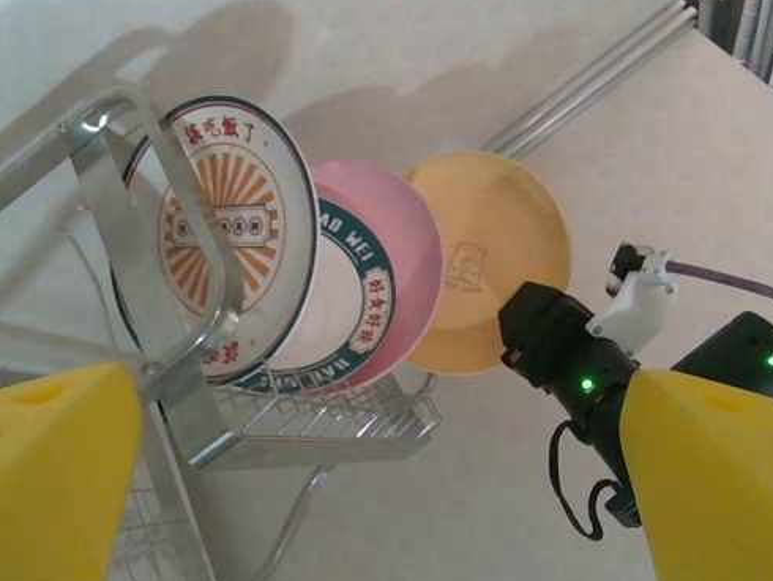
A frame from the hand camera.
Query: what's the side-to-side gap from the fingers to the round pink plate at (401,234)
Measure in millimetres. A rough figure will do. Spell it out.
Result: Right by fourteen millimetres.
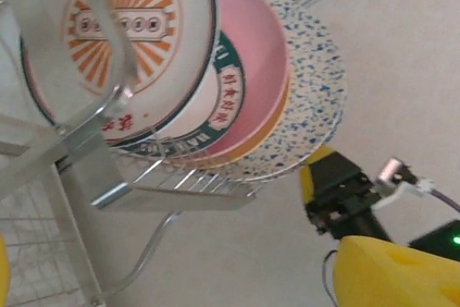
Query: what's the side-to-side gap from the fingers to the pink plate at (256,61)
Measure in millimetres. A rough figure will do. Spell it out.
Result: Right by eighty-two millimetres.
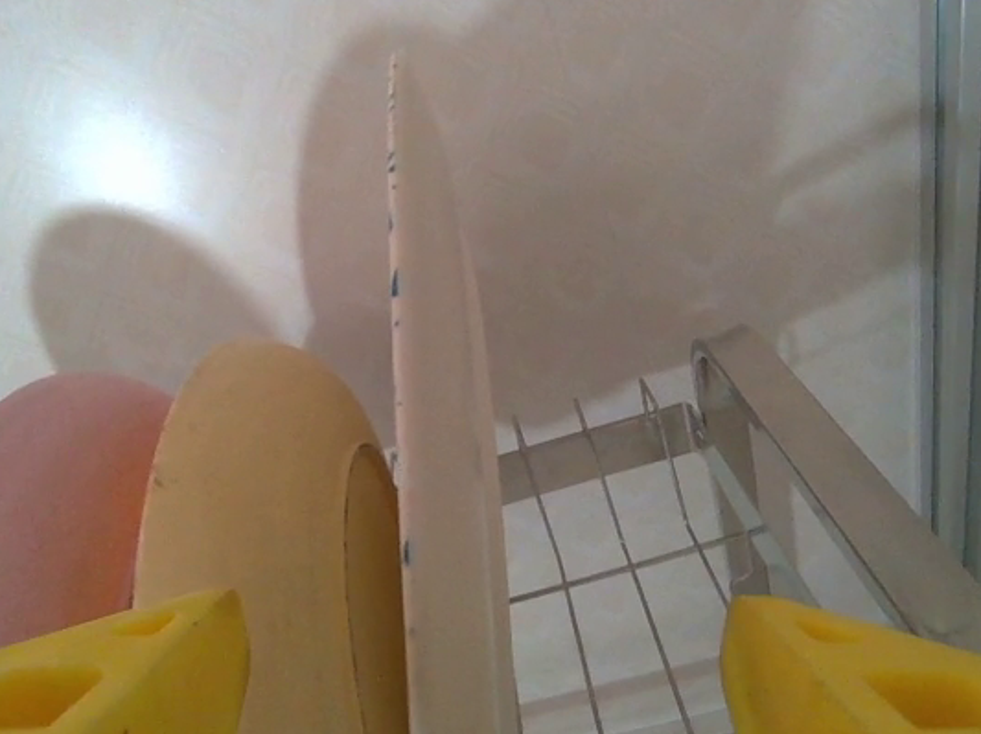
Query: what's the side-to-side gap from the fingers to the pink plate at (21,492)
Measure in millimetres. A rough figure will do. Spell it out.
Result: Left by one hundred five millimetres.
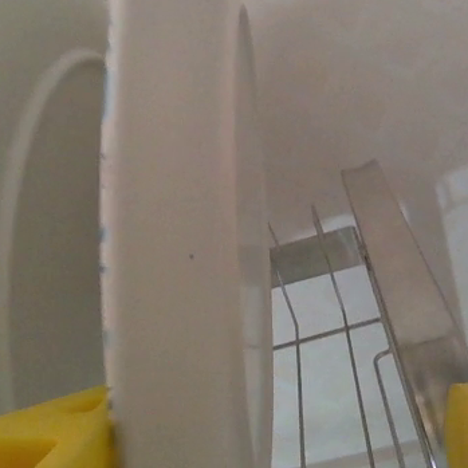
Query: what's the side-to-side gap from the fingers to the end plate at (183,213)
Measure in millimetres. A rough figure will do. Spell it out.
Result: Left by seventeen millimetres.
